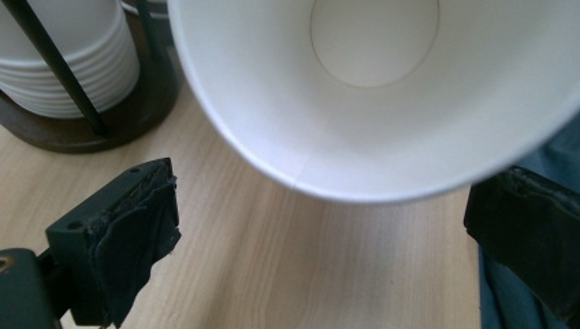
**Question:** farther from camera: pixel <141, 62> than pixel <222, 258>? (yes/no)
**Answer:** Yes.

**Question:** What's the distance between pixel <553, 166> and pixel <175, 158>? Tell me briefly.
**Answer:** A string stretched from pixel <553, 166> to pixel <175, 158> would measure 0.292 m.

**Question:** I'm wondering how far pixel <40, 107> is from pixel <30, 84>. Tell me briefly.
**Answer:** The vector from pixel <30, 84> to pixel <40, 107> has a length of 0.021 m.

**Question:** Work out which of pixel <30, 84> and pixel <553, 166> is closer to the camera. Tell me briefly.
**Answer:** Depth-wise, of pixel <30, 84> and pixel <553, 166>, the nearer is pixel <30, 84>.

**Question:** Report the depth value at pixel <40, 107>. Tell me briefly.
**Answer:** The camera is separated from pixel <40, 107> by 0.164 m.

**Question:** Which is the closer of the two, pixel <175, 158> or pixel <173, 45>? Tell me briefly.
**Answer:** In the comparison between pixel <175, 158> and pixel <173, 45>, the closer to the camera is pixel <175, 158>.

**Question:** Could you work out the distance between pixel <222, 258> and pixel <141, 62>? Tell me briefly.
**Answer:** distance from pixel <222, 258> to pixel <141, 62> is roughly 0.141 m

